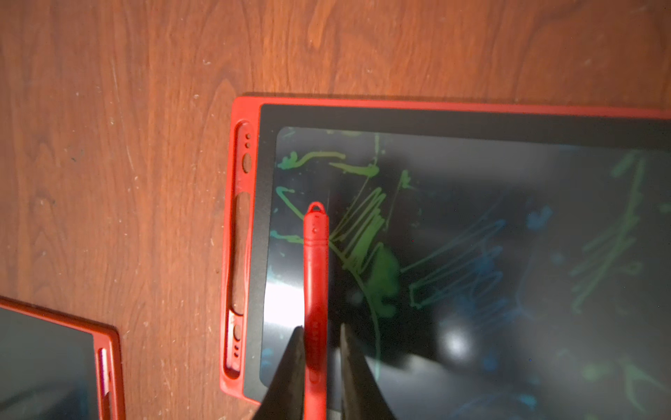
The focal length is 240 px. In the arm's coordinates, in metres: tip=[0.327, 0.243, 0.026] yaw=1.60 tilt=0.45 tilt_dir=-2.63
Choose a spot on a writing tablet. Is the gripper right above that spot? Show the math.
Writing tablet: pixel (499, 212)
Going straight down, the gripper lands at: (334, 324)
Offset right in the image ≈ 0.062 m
Offset up in the image ≈ 0.049 m
Image right, in the arm's axes = (cos(yaw), sin(yaw)) = (cos(1.60), sin(1.60)) = (-0.029, 1.000)
Image up, in the arm's axes = (-sin(yaw), cos(yaw)) = (-1.000, -0.029)
Move = offset right × image right + offset up × image up = 0.062 × (-0.029, 1.000) + 0.049 × (-1.000, -0.029) = (-0.051, 0.061) m
New position = tip + move = (0.327, 0.243) + (-0.051, 0.061) = (0.276, 0.304) m
Length of the move = √((-0.051)² + 0.061²) = 0.080 m
Lined up (within 0.02 m)? 0.080 ≥ 0.02, so no
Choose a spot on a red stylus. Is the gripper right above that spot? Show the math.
Red stylus: pixel (315, 222)
Going straight down, the gripper lands at: (334, 324)
Offset right in the image ≈ -0.004 m
Offset up in the image ≈ 0.046 m
Image right, in the arm's axes = (cos(yaw), sin(yaw)) = (cos(1.60), sin(1.60)) = (-0.029, 1.000)
Image up, in the arm's axes = (-sin(yaw), cos(yaw)) = (-1.000, -0.029)
Move = offset right × image right + offset up × image up = -0.004 × (-0.029, 1.000) + 0.046 × (-1.000, -0.029) = (-0.046, -0.005) m
New position = tip + move = (0.327, 0.243) + (-0.046, -0.005) = (0.281, 0.238) m
Length of the move = √((-0.046)² + (-0.005)²) = 0.046 m
Lined up (within 0.02 m)? 0.046 ≥ 0.02, so no
